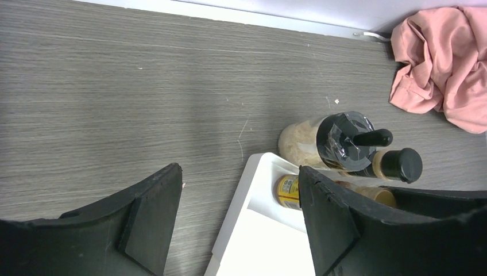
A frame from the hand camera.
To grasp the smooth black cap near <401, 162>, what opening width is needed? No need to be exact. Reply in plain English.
The smooth black cap near <401, 162> is approximately 5 cm in width.

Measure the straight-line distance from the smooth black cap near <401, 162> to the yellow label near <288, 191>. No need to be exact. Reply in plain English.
Going straight from the smooth black cap near <401, 162> to the yellow label near <288, 191> covers 13 cm.

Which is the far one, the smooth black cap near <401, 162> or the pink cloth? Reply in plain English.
Between the smooth black cap near <401, 162> and the pink cloth, the greater distance from the camera belongs to the pink cloth.

